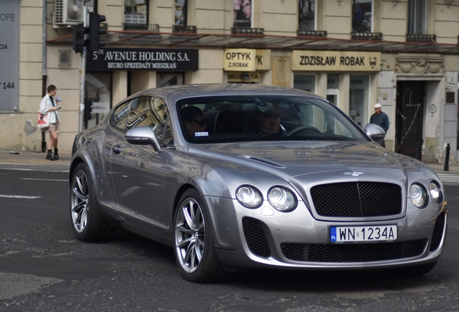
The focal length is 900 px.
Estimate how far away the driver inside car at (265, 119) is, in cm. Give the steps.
Opposite edges: (245, 133), (286, 133)
Actual size ≈ 35.0 cm
Size in pixels = 286 - 245 = 41 px
Distance = focal length × actual size / size in pixels = 900 × 35.0 / 41 = 768.3 cm
